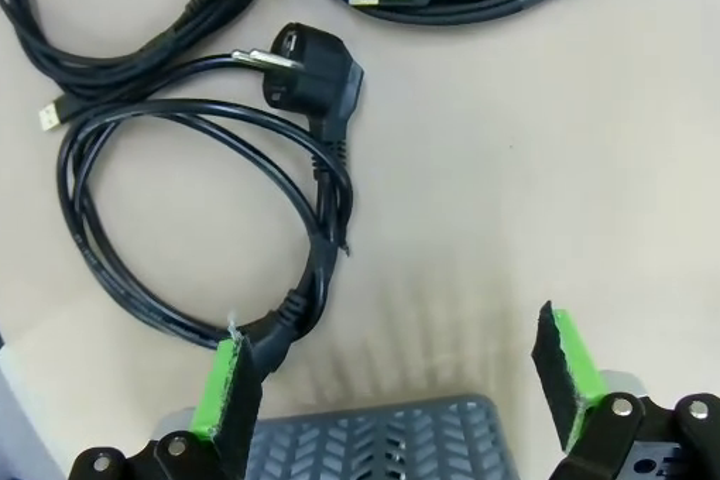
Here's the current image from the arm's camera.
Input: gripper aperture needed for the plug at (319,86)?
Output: Approx. 3.9 centimetres.
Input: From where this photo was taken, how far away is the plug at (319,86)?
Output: Approx. 20.4 centimetres.
